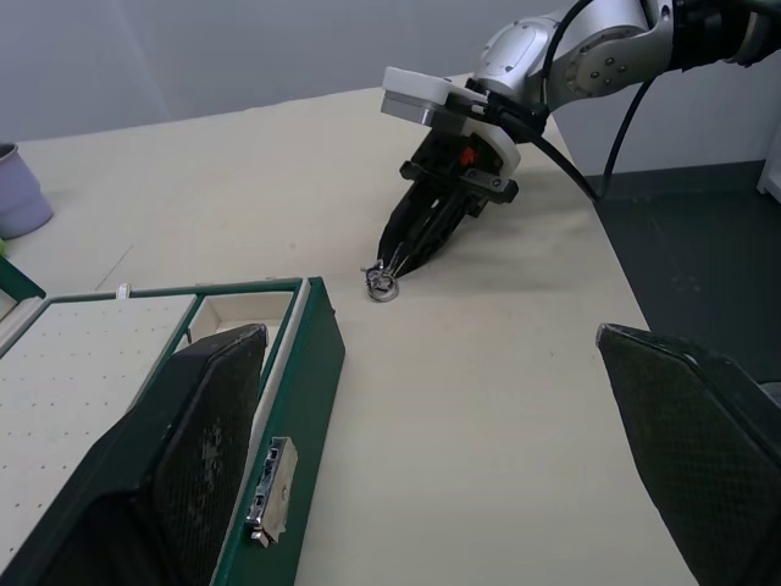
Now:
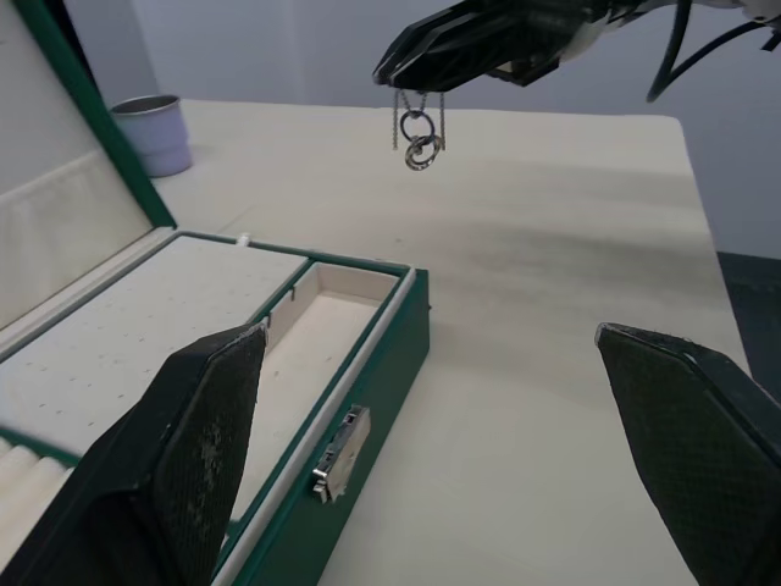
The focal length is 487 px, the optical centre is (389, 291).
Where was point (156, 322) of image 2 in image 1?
[43, 408]
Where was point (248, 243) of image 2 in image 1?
[129, 294]
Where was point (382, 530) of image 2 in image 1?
[338, 546]
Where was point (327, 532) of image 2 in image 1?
[282, 569]
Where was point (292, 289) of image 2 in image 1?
[187, 332]
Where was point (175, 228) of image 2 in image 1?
[43, 297]
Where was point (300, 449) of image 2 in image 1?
hidden
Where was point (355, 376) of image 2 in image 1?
[270, 408]
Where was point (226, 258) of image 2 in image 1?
[108, 315]
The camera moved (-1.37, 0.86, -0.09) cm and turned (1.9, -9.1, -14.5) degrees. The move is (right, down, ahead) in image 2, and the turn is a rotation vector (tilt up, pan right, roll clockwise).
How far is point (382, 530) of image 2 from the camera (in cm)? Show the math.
Same point in image 1: (338, 546)
Lens distortion: small
Corrected for the turn = (338, 546) rotated by (-1.9, 9.1, 14.5) degrees = (350, 552)
Parallax in x = 350 − 382 = -32 px
Pixels from centre = 350 − 389 = -39 px
Depth = (focal length × move right − pixels from centre × move ahead) ÷ parallax = (487 × (-1.37) − (-39) × (-0.09)) ÷ (-32) = (-667.19 − 3.51) ÷ (-32) = -670.7 ÷ (-32) = 21.0 cm
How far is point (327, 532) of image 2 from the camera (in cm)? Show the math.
Same point in image 1: (282, 569)
Lens distortion: small
Corrected for the turn = (282, 569) rotated by (-1.9, 9.1, 14.5) degrees = (292, 555)
Parallax in x = 292 − 327 = -35 px
Pixels from centre = 292 − 389 = -97 px
Depth = (focal length × move right − pixels from centre × move ahead) ÷ parallax = (487 × (-1.37) − (-97) × (-0.09)) ÷ (-35) = (-667.19 − 8.73) ÷ (-35) = -675.92 ÷ (-35) = 19.3 cm
